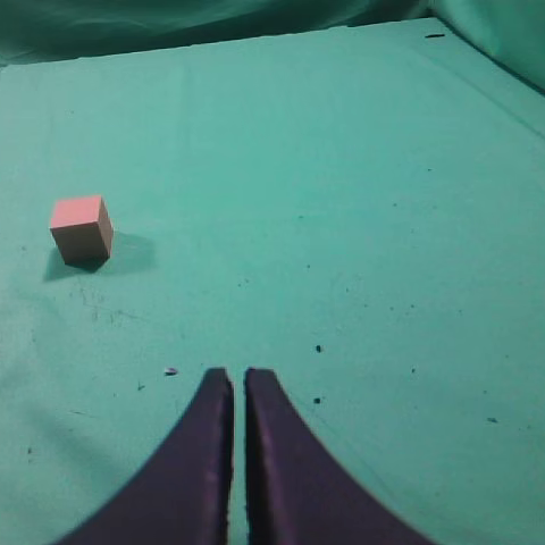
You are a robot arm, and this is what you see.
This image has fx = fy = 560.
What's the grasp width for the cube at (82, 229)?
About 3.9 cm.
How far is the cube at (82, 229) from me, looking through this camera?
About 34.9 cm.
